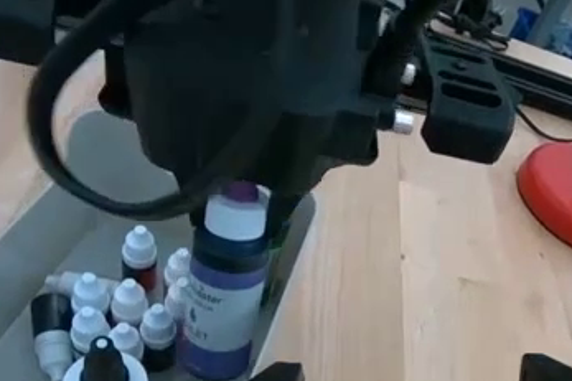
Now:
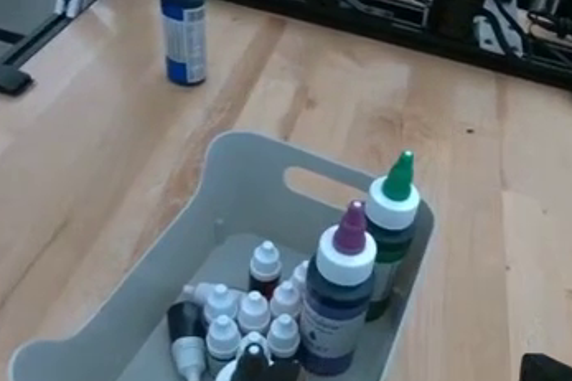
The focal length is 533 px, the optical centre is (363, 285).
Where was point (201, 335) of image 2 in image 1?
[67, 329]
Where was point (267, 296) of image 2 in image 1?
[143, 283]
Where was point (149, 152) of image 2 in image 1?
[13, 129]
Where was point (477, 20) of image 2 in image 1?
[381, 11]
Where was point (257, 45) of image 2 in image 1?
hidden
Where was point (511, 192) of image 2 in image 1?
[408, 183]
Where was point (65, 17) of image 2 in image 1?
out of view
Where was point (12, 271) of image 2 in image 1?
out of view
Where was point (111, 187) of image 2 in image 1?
out of view
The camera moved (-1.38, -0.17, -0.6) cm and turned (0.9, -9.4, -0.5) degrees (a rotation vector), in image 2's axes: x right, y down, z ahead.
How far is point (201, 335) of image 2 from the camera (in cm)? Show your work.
In image 1: (67, 329)
Lens distortion: small
Corrected for the turn = (67, 329) rotated by (-0.9, 9.4, 0.5) degrees = (172, 332)
Shift in x = 172 - 201 = -29 px
Pixels from centre = 172 - 363 = -191 px
Depth = (focal length * move right - pixels from centre * move ahead) / shift = (533 * (-1.38) - (-191) * (-0.6)) / (-29) = (-735.54 - 114.6) / (-29) = -850.14 / (-29) = 29.3 cm
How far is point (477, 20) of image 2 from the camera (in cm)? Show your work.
In image 1: (381, 11)
Lens distortion: small
Corrected for the turn = (381, 11) rotated by (-0.9, 9.4, 0.5) degrees = (472, 17)
Shift in x = 472 - 477 = -5 px, too small to triangulate
Estimated depth: about 57.3 cm
